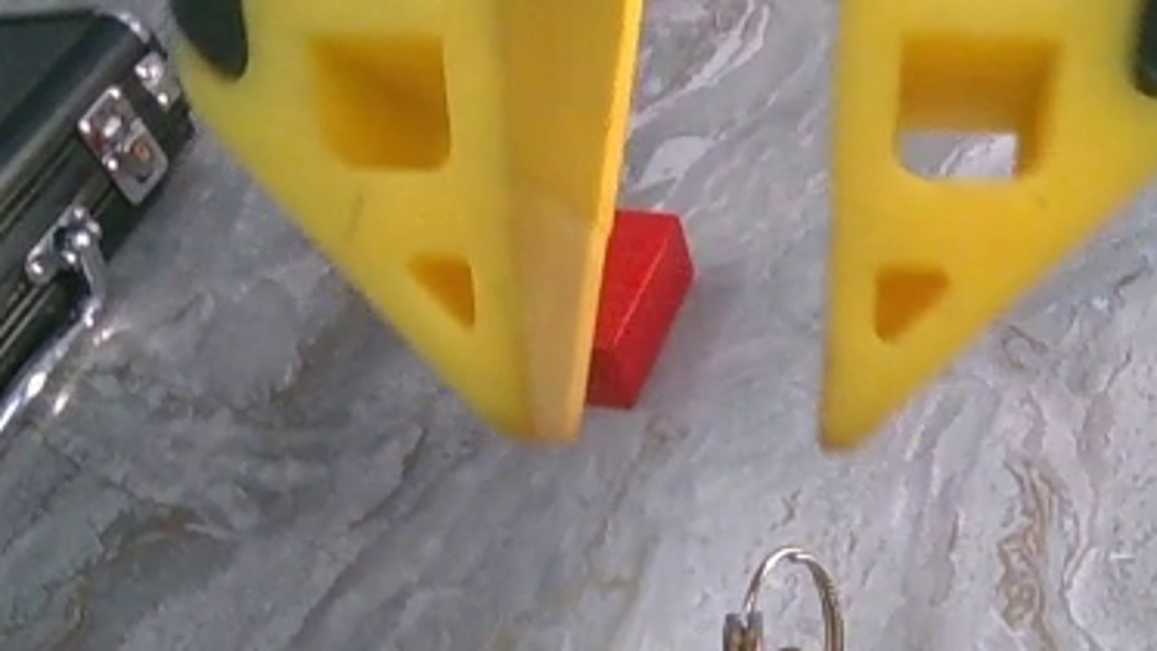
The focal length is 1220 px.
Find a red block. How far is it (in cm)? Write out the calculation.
Position in the image: (637, 308)
Endpoints: (628, 406), (658, 213)
Apparent span = √((658 − 628)² + (406 − 213)²) = 195 px
Physical span ≈ 6.4 cm
Distance from the camera = focal length × physical span / apparent span = 1220 × 6.4 / 195 = 40.0 cm
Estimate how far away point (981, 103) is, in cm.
9.0
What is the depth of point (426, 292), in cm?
9.3
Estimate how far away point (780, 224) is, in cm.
42.9
